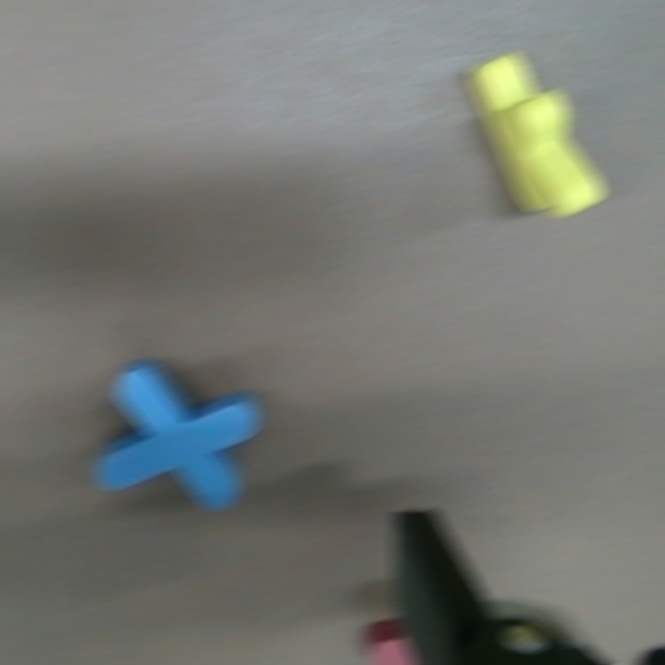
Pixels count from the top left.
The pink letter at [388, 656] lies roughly six centimetres from the fingertips.
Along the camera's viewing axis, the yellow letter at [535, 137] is fifteen centimetres out.
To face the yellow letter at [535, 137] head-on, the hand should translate seven centimetres to the right and eight centimetres up.
